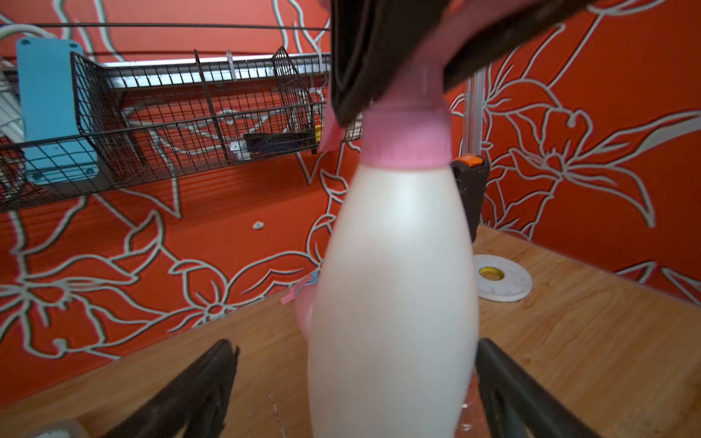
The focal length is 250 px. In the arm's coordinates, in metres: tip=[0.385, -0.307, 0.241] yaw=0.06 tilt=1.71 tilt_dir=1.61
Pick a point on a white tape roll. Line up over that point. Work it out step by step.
White tape roll: at (509, 288)
Going straight down, the gripper lands at: (355, 350)
Error right in the picture ~ 0.238 m
Error up in the picture ~ 0.275 m
Picture right, in the arm's axes = (cos(yaw), sin(yaw)) = (cos(0.06), sin(0.06)) = (0.998, 0.060)
Picture up, in the arm's axes = (-sin(yaw), cos(yaw)) = (-0.060, 0.998)
Move = error right * picture right + error up * picture up = 0.238 * (0.998, 0.060) + 0.275 * (-0.060, 0.998) = (0.221, 0.289) m
Goal = tip + move = (0.385, -0.307) + (0.221, 0.289) = (0.606, -0.018) m
Distance to move = sqrt(0.221**2 + 0.289**2) = 0.364 m
Lined up already (within 0.02 m)? 0.364 >= 0.02, so no
